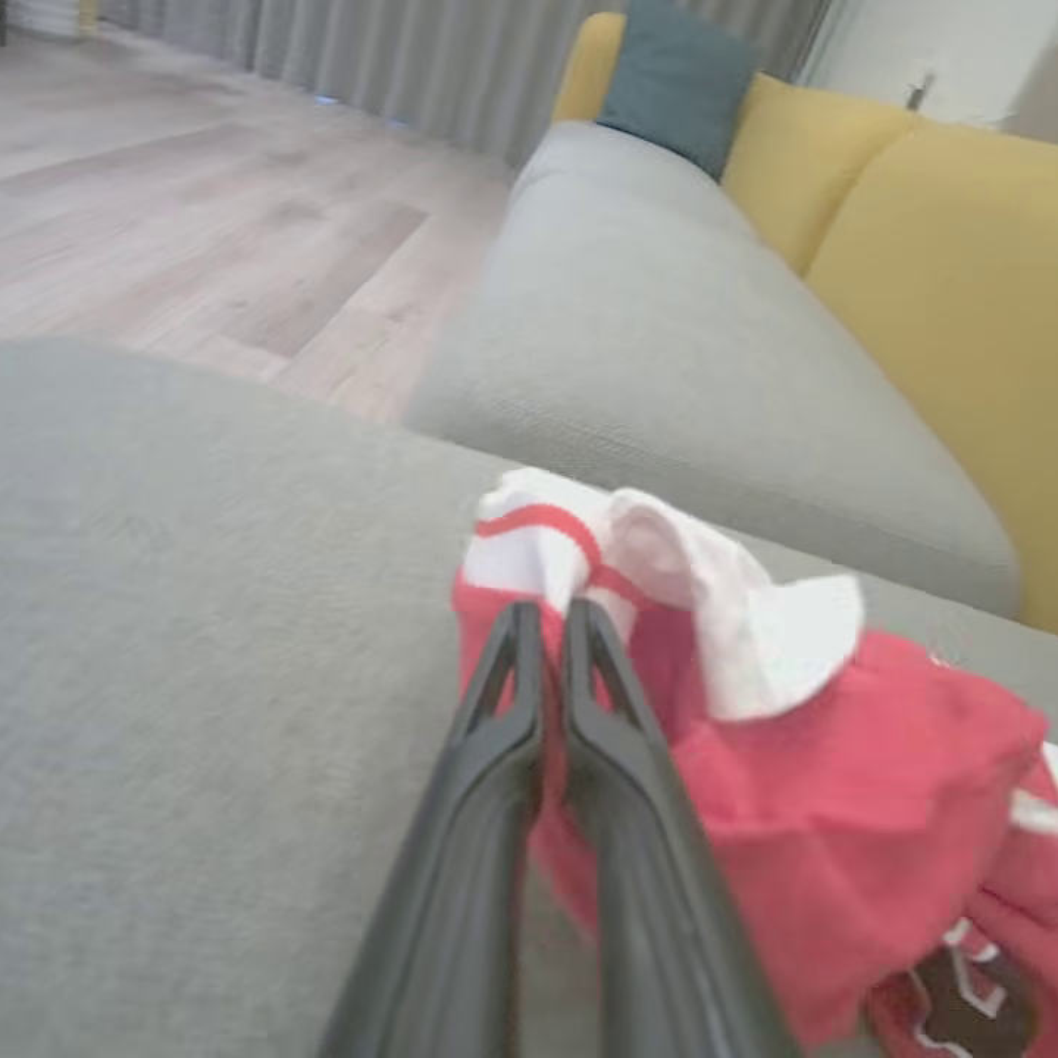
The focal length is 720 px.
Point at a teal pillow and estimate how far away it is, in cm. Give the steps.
Pixel: (689, 63)
Edges: (616, 65), (739, 106)
Size in the image = √((739 - 616)² + (106 - 65)²) = 130 px
Physical size ≈ 42.9 cm
Distance from the camera = focal length × physical size / size in the image = 720 × 42.9 / 130 = 237.6 cm
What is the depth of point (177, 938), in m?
0.162
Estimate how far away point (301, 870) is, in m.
0.182
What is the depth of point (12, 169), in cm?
144.0
